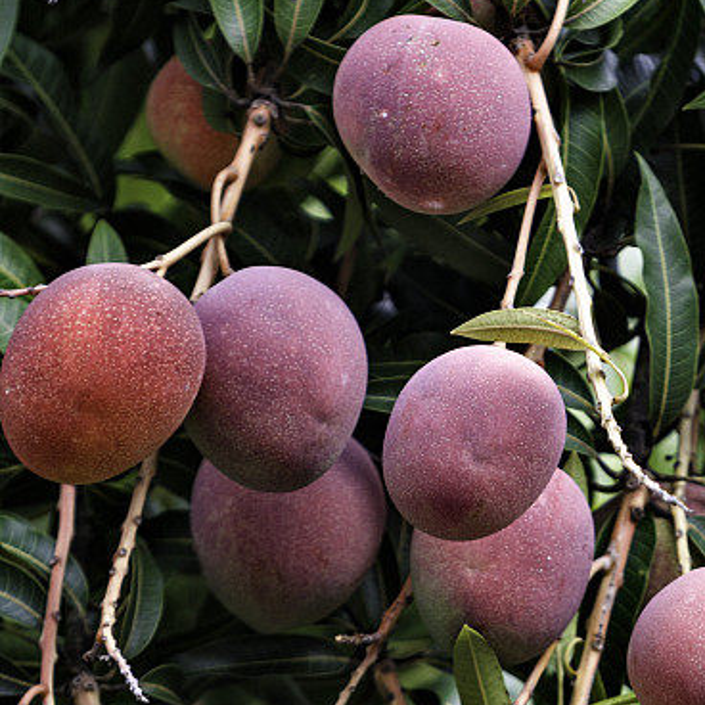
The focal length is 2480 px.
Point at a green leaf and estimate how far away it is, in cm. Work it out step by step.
Pixel: (665, 301)
Opposite edges: (640, 158), (675, 424)
Span in pixels = sqrt((675 - 640)**2 + (424 - 158)**2) = 268 px
Real span ~ 12.0 cm
Distance from the camera = focal length * real span / span in pixels = 2480 * 12.0 / 268 = 111.0 cm
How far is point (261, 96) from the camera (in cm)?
111.3
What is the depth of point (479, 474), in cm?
94.5
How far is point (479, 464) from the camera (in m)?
0.944
